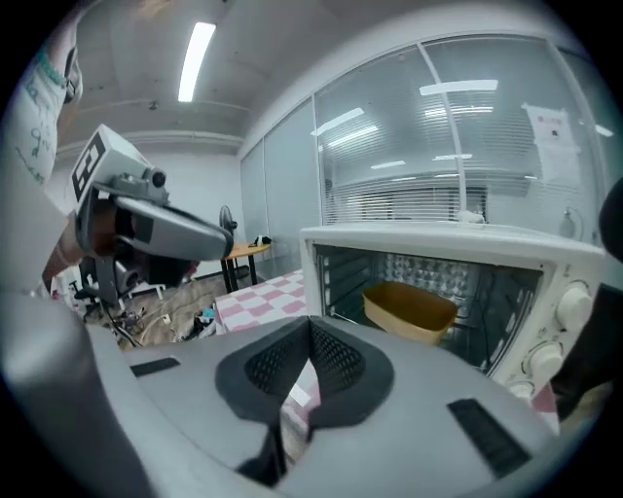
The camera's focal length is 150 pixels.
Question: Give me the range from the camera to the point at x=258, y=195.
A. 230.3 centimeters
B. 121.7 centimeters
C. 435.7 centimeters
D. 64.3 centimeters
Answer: A.

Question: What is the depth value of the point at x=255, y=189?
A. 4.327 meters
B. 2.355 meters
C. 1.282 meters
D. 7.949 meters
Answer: B.

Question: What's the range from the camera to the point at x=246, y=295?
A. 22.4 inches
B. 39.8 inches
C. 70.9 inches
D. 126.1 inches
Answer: A.

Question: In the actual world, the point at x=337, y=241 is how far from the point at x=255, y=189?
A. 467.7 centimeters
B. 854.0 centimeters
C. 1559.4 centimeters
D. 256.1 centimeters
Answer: D.

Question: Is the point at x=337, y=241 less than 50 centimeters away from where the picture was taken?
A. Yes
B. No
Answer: A.

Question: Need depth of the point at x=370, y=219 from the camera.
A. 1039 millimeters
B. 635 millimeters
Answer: A.

